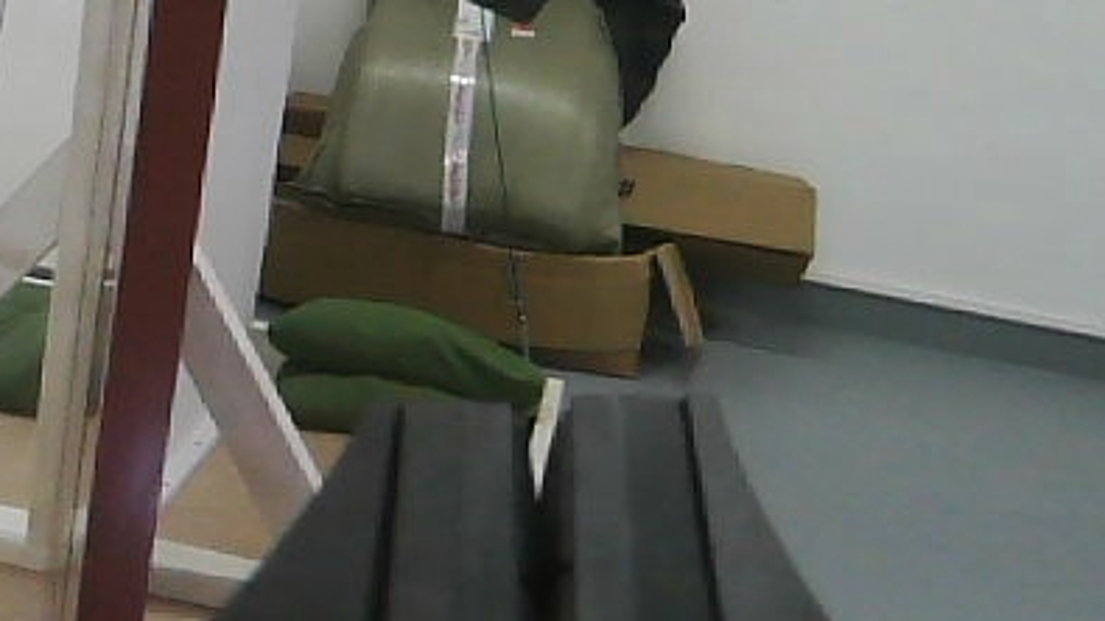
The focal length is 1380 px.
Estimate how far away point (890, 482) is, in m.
2.48
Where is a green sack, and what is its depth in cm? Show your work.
Location: (379, 339)
Endpoints: (402, 381), (415, 310)
Size in pixels = √((415 − 402)² + (381 − 310)²) = 72 px
Physical size ≈ 11.8 cm
Distance = focal length × physical size ÷ size in pixels = 1380 × 11.8 ÷ 72 = 226.2 cm
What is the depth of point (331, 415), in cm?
222.5
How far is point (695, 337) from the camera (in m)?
2.77
